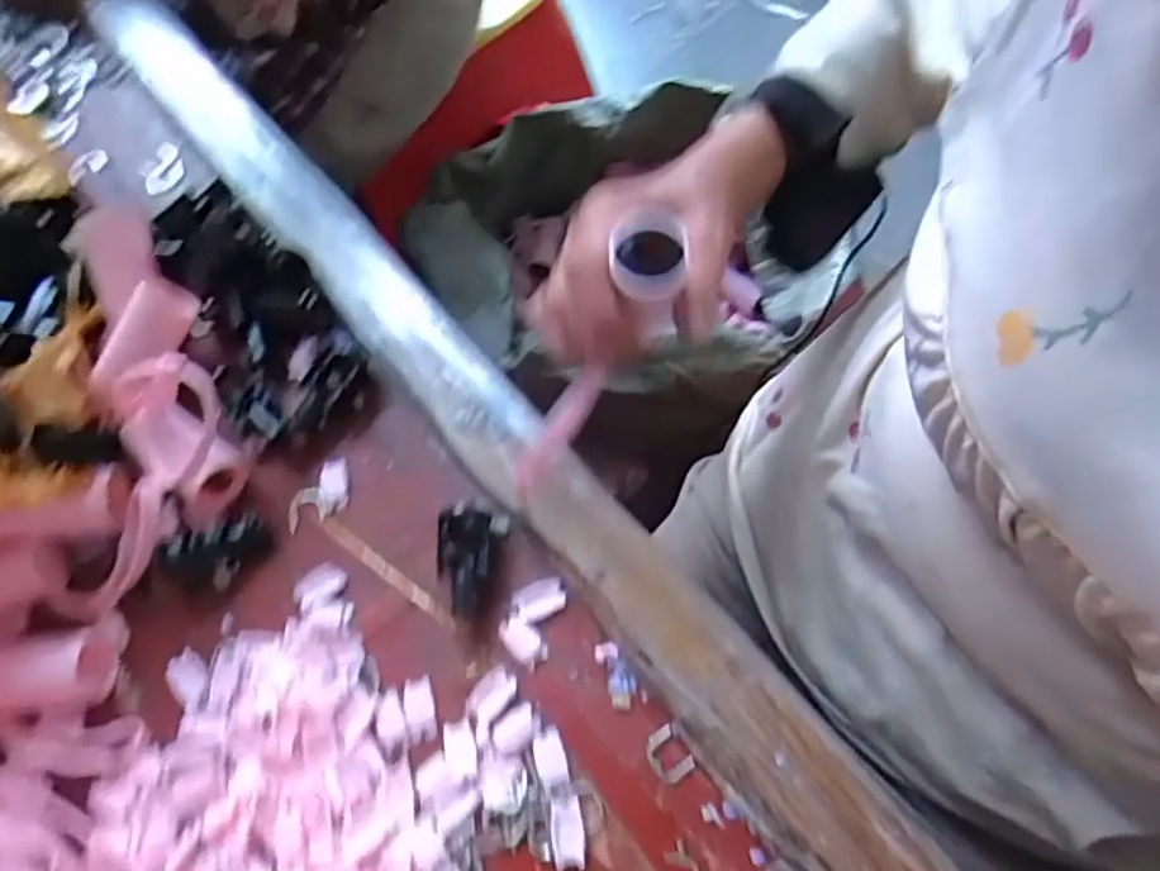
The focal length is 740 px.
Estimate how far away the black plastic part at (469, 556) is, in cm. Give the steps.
Edge pixels: (467, 503), (467, 622)
Physical size ≈ 5.8 cm
Apparent size = 622 - 503 = 119 px
Depth = focal length × physical size / apparent size = 740 × 5.8 / 119 = 36.1 cm
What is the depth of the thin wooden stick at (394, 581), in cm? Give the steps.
Edge pixels: (317, 518), (455, 628)
Physical size ≈ 8.9 cm
Apparent size = √((455 - 317)² + (628 - 518)²) = 176 px
Depth = focal length × physical size / apparent size = 740 × 8.9 / 176 = 37.4 cm
